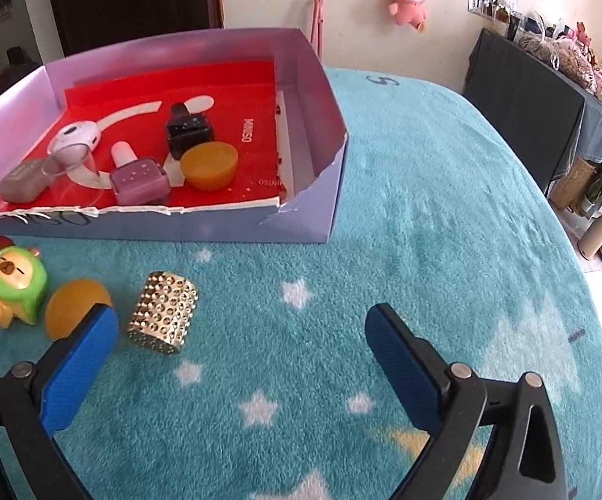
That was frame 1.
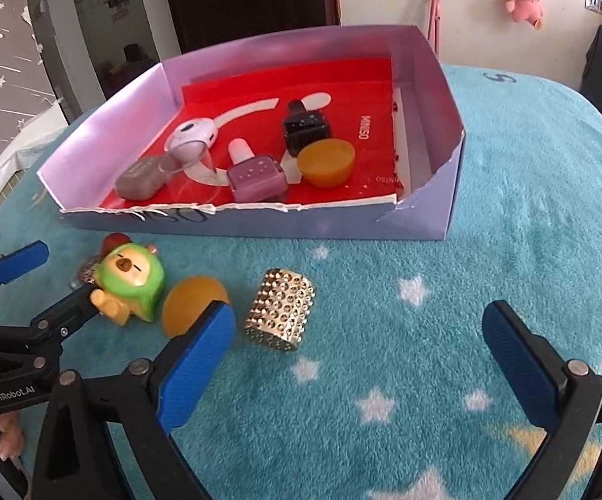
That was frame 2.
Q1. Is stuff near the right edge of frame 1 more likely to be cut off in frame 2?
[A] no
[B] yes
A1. [B]

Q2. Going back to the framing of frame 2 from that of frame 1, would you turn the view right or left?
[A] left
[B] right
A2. [A]

